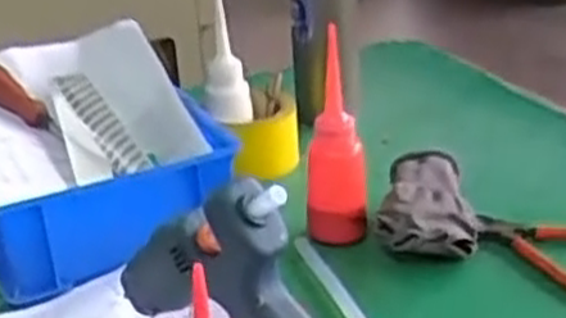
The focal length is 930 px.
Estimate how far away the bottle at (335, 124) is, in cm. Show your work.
Edge pixels: (333, 23), (332, 245)
Actual span: about 16.9 cm
Span in pixels = sqrt((333 - 332)^2 + (245 - 23)^2) = 222 px
Depth = focal length * actual span / span in pixels = 930 * 16.9 / 222 = 70.8 cm
